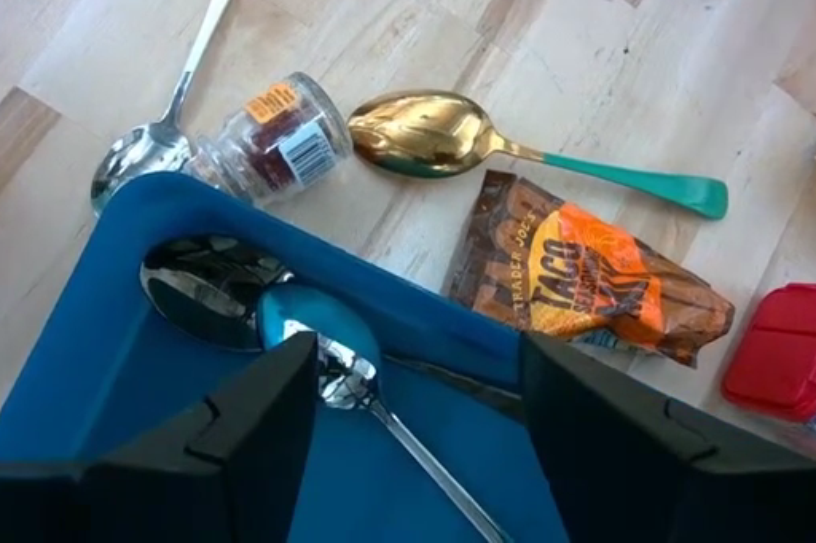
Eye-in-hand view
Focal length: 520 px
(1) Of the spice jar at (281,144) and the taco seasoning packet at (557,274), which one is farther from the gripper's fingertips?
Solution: taco seasoning packet
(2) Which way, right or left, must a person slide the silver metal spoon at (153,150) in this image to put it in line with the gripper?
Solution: right
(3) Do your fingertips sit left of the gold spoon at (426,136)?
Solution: yes
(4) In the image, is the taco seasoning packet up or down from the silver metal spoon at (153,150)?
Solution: down
